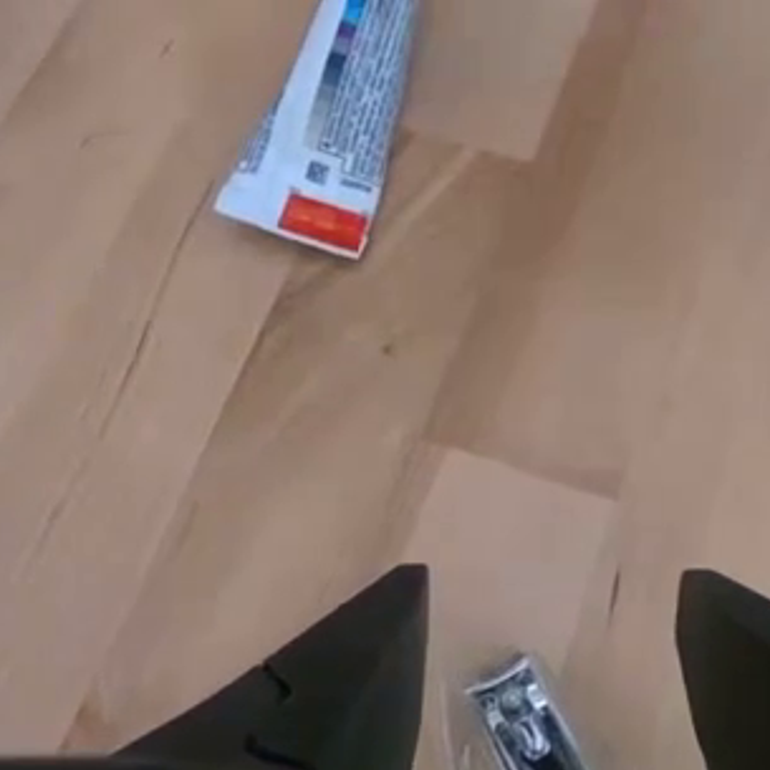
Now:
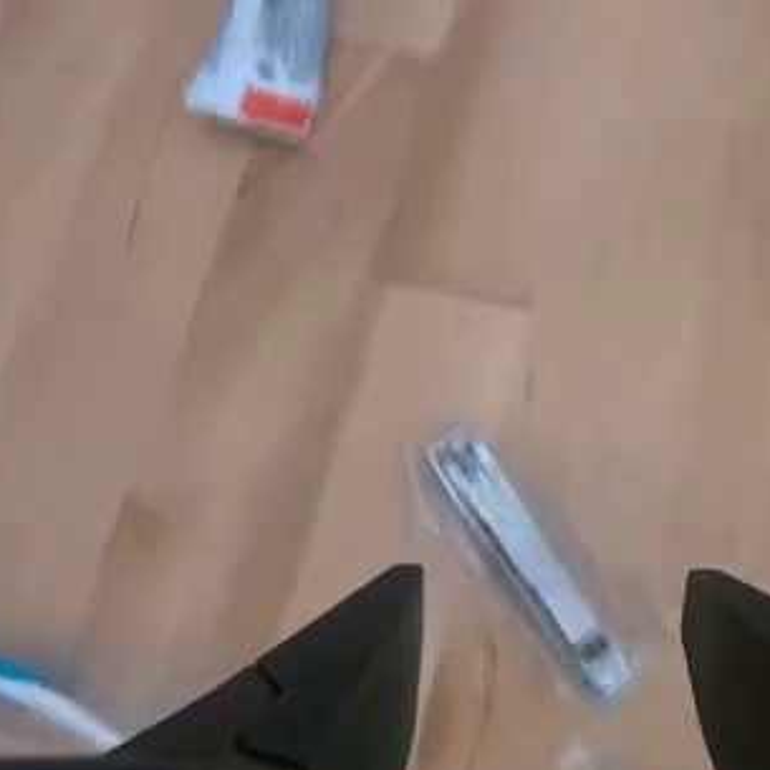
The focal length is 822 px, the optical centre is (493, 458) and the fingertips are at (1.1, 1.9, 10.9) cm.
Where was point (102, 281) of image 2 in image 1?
[91, 417]
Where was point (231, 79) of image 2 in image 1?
[272, 182]
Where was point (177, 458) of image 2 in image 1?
[154, 652]
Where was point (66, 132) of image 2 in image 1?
[75, 230]
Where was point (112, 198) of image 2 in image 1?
[116, 314]
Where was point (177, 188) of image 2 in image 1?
[197, 307]
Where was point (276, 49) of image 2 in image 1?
[330, 148]
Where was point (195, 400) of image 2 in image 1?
[187, 575]
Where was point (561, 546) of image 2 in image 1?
out of view
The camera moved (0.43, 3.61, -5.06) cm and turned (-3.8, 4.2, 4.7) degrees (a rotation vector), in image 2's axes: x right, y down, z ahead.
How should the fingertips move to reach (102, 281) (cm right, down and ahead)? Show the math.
In image 1: (91, 417)
Lens distortion: small
With the camera's turn undone = (91, 417) rotated by (3.8, -4.2, -4.7) degrees = (7, 397)
Shift in y = 397 − 281 = 116 px
Pixels from centre = 397 − 458 = -61 px
Depth = (focal length × move down − pixels from centre × move ahead) ÷ shift = (822 × 3.61 − (-61) × (-5.06)) ÷ 116 = (2967.42 − 308.66) ÷ 116 = 2658.76 ÷ 116 = 22.9 cm
Right of the camera = (x − centre x) × depth ÷ focal length = (102 − 493) × 22.9 ÷ 822 = -10.9 cm
Down from the camera = (y − centre y) × depth ÷ focal length = (281 − 458) × 22.9 ÷ 822 = -4.9 cm
From the fingertips = (right, down, depth) − fingertips = (-10.9, -4.9, 22.9) − (1.1, 1.9, 10.9) = (-12.0, -6.8, 12.0) cm
Between the fingers? no
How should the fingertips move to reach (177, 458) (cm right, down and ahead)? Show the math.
In image 1: (154, 652)
Lens distortion: small
With the camera's turn undone = (154, 652) rotated by (3.8, -4.2, -4.7) degrees = (102, 631)
Shift in y = 631 − 458 = 173 px
Pixels from centre = 631 − 458 = 173 px
Depth = (focal length × move down − pixels from centre × move ahead) ÷ shift = (822 × 3.61 − 173 × (-5.06)) ÷ 173 = (2967.42 − (-875.38)) ÷ 173 = 3842.8 ÷ 173 = 22.2 cm
Right of the camera = (x − centre x) × depth ÷ focal length = (177 − 493) × 22.2 ÷ 822 = -8.5 cm
Down from the camera = (y − centre y) × depth ÷ focal length = (458 − 458) × 22.2 ÷ 822 = 0.0 cm
From the fingertips = (right, down, depth) − fingertips = (-8.5, 0.0, 22.2) − (1.1, 1.9, 10.9) = (-9.6, -1.9, 11.3) cm
Between the fingers? no
